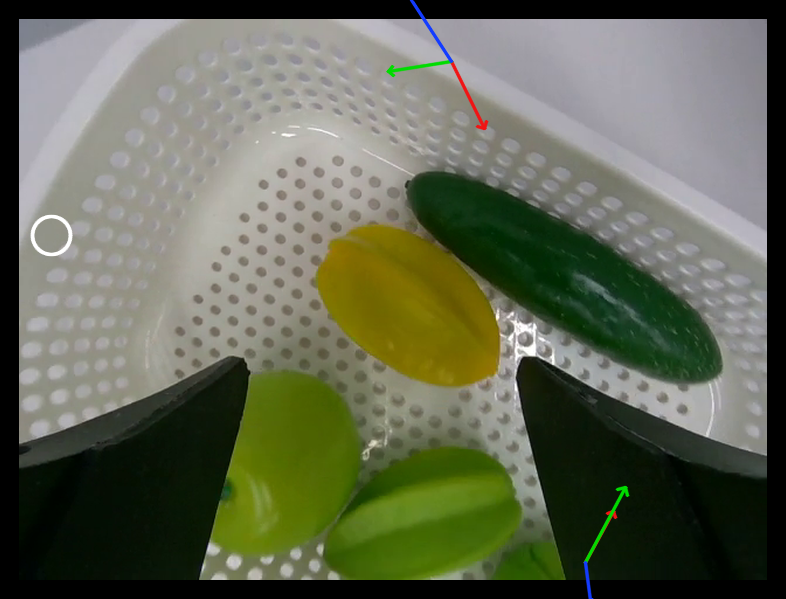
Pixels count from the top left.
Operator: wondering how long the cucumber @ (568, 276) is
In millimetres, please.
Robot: about 171 mm
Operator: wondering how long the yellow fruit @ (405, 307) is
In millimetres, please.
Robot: about 90 mm
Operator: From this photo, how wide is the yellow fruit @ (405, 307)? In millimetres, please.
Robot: about 58 mm
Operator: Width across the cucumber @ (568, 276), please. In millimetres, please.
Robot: about 43 mm
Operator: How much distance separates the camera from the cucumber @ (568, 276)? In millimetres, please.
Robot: about 201 mm
